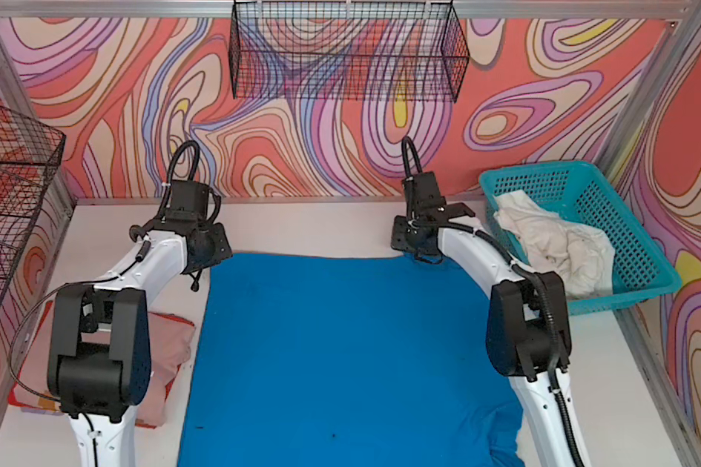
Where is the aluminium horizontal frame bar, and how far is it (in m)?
(230, 6), 0.893 m
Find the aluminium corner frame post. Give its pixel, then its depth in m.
(19, 85), 1.030 m
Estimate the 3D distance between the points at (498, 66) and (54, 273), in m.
0.983
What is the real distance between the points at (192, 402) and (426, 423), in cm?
39.3
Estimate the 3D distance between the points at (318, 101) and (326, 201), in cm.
26.3
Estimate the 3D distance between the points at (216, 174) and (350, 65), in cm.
38.6
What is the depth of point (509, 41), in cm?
101.1
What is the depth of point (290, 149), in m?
1.187
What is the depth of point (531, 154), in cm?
120.6
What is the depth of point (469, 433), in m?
0.877
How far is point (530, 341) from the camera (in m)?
0.703
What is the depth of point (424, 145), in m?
1.186
